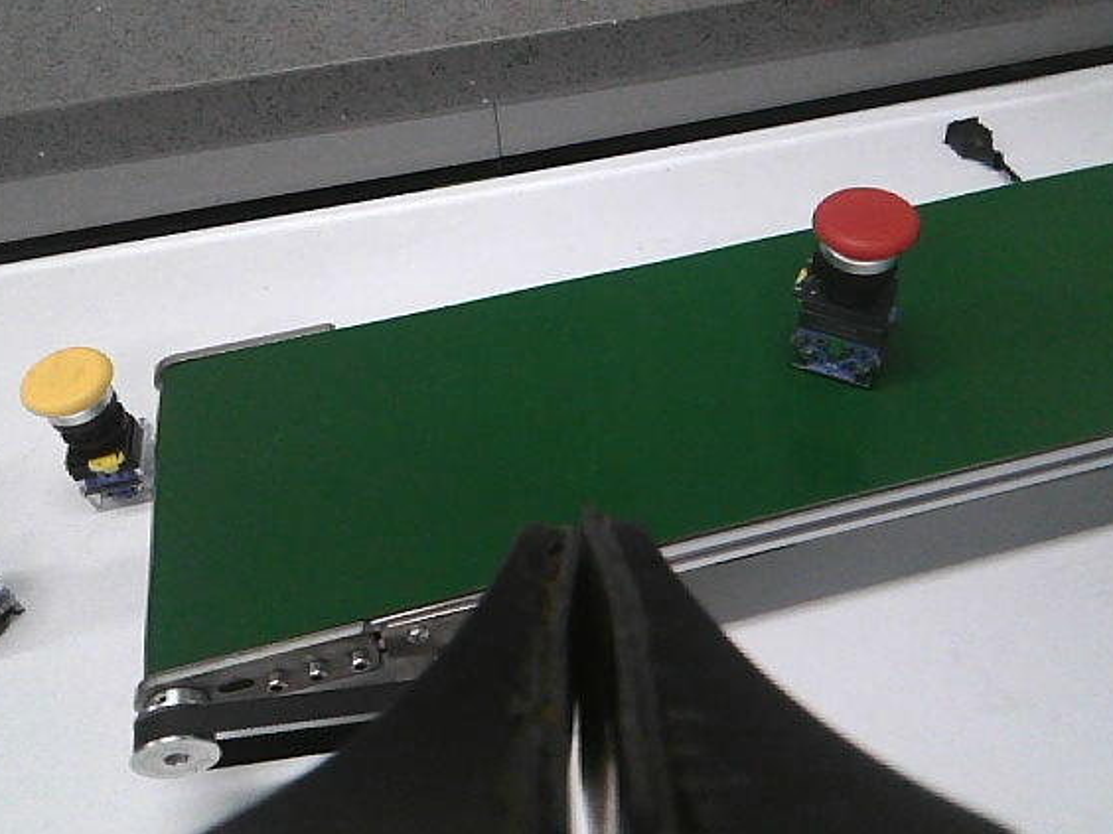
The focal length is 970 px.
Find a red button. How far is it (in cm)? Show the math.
Location: (869, 223)
Endpoints: (814, 224), (920, 224)
Apparent size = 920 - 814 = 106 px
Actual size ≈ 3.7 cm
Distance from the camera = focal length × actual size / apparent size = 970 × 3.7 / 106 = 33.9 cm
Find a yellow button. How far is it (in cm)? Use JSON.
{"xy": [66, 381], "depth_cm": 42.2}
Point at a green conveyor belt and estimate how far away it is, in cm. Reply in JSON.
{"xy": [356, 474], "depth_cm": 38.4}
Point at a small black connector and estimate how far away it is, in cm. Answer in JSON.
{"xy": [969, 139], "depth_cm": 60.8}
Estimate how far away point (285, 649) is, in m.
0.334
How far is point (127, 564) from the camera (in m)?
0.444
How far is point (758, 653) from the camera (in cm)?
40.0
